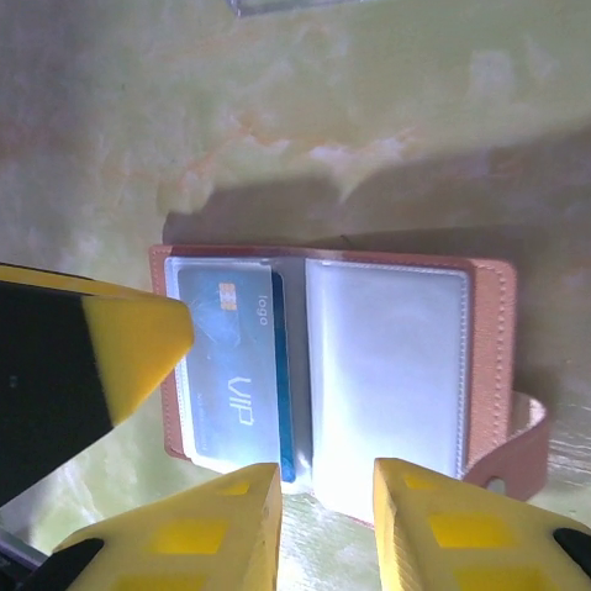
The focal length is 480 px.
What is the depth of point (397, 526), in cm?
6.8
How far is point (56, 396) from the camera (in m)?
0.116
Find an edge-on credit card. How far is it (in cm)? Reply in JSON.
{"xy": [236, 378], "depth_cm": 19.7}
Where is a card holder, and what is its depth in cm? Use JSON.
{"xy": [401, 338], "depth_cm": 15.8}
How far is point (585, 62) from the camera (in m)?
0.130
